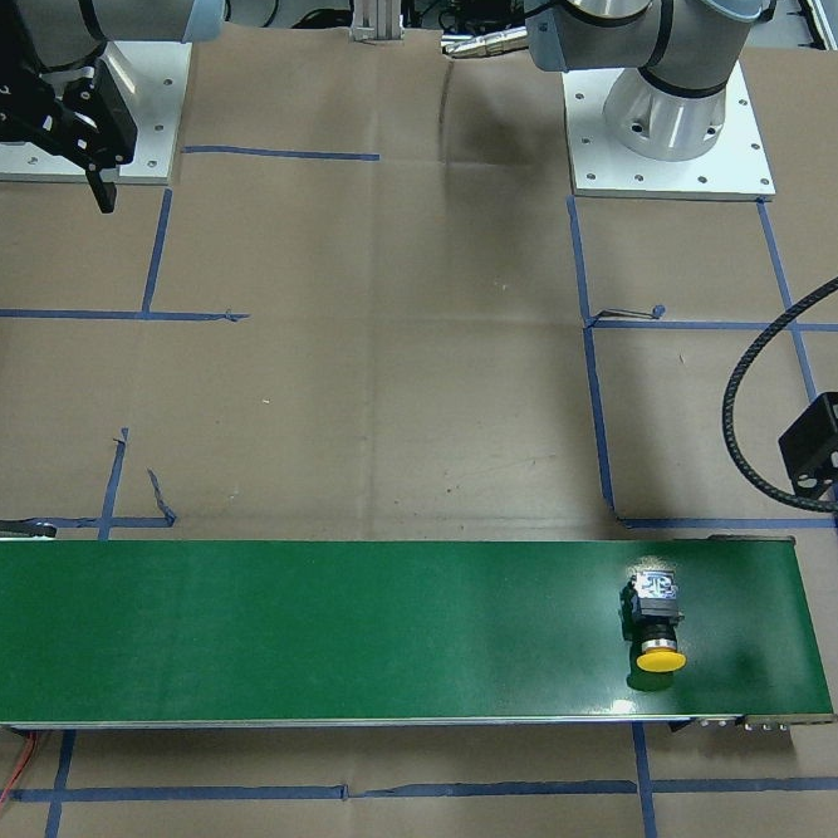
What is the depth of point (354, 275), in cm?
99.8
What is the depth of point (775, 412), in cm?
94.1
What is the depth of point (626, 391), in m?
0.94
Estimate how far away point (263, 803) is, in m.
0.73
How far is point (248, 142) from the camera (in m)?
1.09
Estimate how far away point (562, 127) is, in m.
1.13
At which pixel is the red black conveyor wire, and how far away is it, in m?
(30, 734), 0.721 m
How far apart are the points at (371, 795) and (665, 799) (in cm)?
24.9
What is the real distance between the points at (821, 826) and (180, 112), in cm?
103.3
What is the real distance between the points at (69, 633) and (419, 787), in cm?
31.7
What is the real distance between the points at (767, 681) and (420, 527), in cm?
33.5
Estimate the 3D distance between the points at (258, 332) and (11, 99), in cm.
47.8
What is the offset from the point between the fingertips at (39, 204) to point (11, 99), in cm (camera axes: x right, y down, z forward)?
2.3, -4.0, -8.5
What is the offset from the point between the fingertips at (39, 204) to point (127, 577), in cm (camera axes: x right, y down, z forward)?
-0.1, 28.2, 16.6
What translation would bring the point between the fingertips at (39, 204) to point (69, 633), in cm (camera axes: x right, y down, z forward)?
-3.9, 32.3, 14.1
